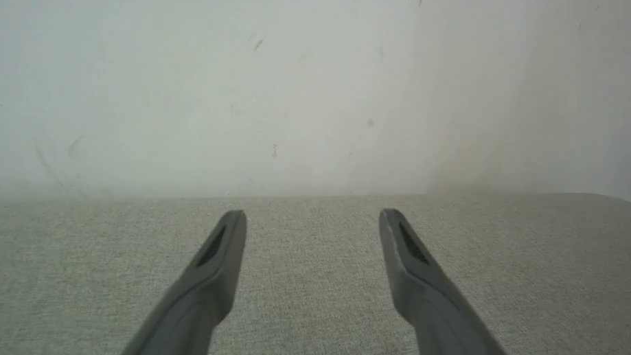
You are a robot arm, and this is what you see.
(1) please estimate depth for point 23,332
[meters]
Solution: Point 23,332 sits about 0.173 m away.
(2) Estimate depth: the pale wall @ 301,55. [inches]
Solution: 15.1 in.
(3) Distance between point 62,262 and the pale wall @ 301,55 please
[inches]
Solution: It's about 11.6 in.
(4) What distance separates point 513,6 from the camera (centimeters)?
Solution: Maybe 40.4 cm.
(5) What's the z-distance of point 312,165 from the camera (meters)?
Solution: The camera is 0.466 m from point 312,165.
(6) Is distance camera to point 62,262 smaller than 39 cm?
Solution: Yes.
